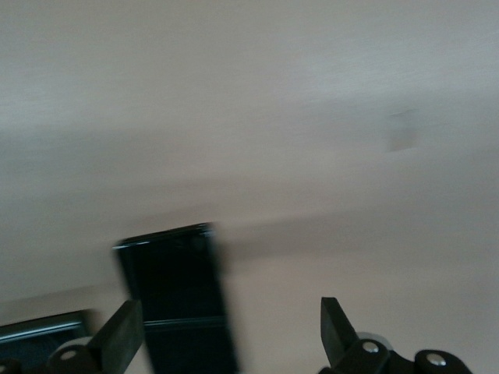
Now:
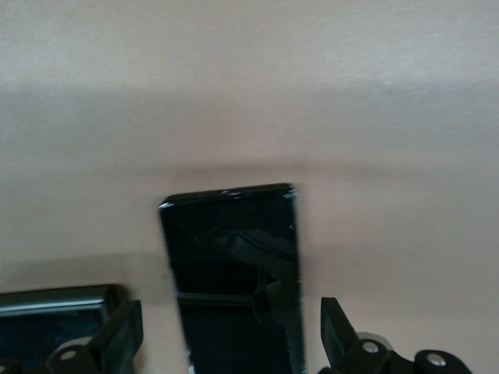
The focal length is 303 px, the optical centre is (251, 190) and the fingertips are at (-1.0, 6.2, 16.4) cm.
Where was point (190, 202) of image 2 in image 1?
[137, 242]
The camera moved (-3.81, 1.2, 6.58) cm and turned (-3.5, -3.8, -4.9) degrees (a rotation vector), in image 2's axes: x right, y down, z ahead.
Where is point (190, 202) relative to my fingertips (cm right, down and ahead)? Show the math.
Same point in image 1: (137, 242)
Lens distortion: small
Corrected for the turn = (137, 242) rotated by (3.5, 3.8, 4.9) degrees = (157, 213)
Shift in x = 157 - 190 = -33 px
Pixels from centre = 157 - 251 = -94 px
Depth = (focal length * move right - pixels from centre * move ahead) / shift = (303 * (-3.81) - (-94) * 6.58) / (-33) = (-1154.43 - (-618.52)) / (-33) = -535.91 / (-33) = 16.2 cm
Right of the camera = (x - centre x) * depth / focal length = (190 - 251) * 16.2 / 303 = -3.3 cm
Down from the camera = (y - centre y) * depth / focal length = (202 - 190) * 16.2 / 303 = 0.6 cm
From the fingertips = (right, down, depth) - fingertips = (-3.3, 0.6, 16.2) - (-1.0, 6.2, 16.4) = (-2.3, -5.6, -0.2) cm
Between the fingers? no
